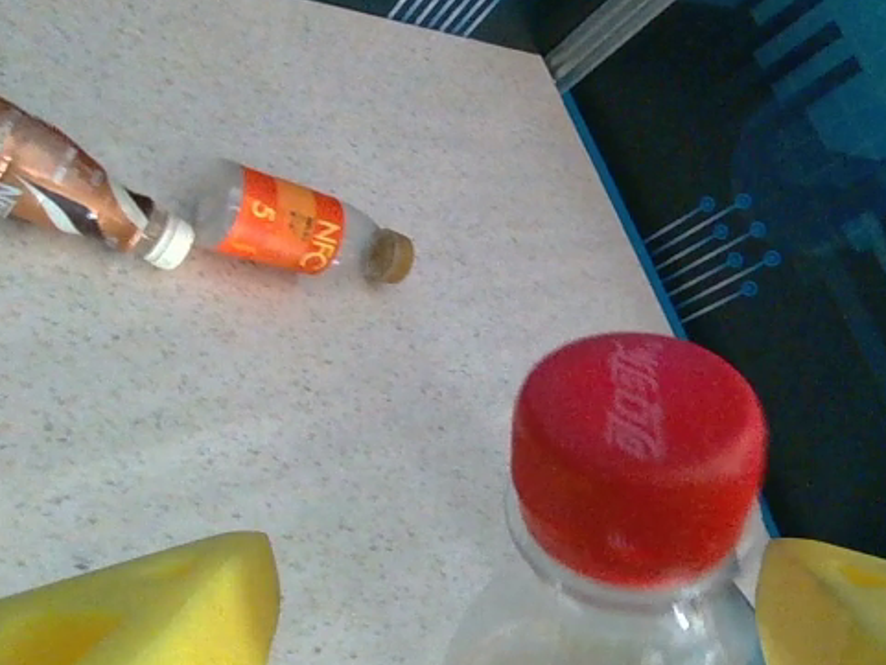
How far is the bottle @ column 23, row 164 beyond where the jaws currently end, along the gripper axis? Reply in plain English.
Ignoring sideways offset, the bottle @ column 23, row 164 is ahead of the fingertips along the gripper's axis by 11.4 in.

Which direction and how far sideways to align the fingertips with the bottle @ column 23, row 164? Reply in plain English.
Lining my fingers up with the bottle @ column 23, row 164 takes a sideways move of 10.1 in to the left.

